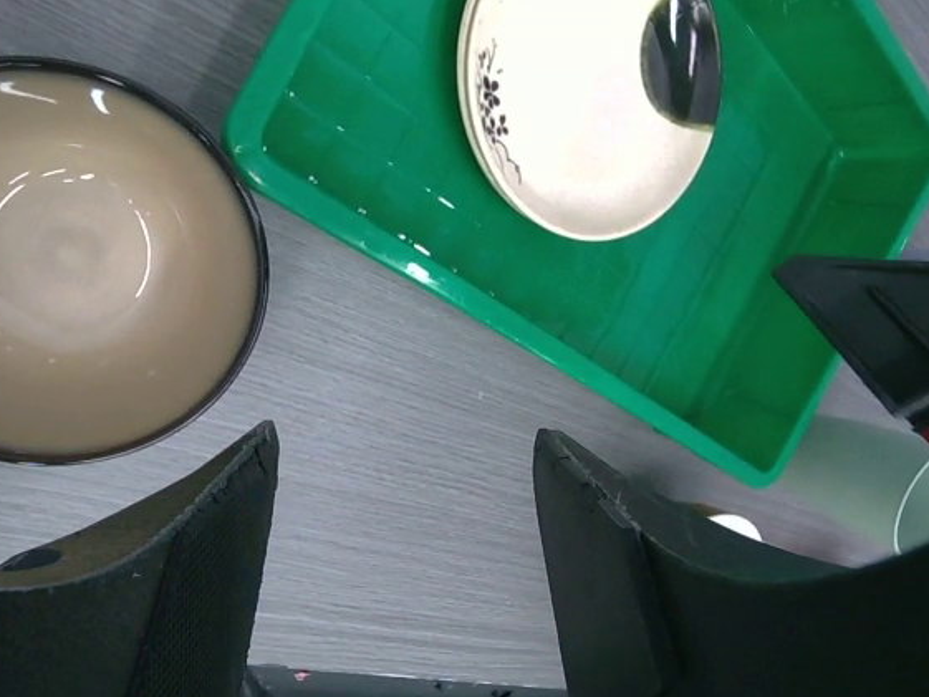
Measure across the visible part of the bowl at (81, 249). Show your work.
Physical size ~ 12.2 cm
Edges: (81, 65), (81, 461)
Size in pixels = 461 - 65 = 396 px
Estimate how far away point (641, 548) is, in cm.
8.3
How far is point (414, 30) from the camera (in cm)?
28.8
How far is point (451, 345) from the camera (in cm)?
34.0
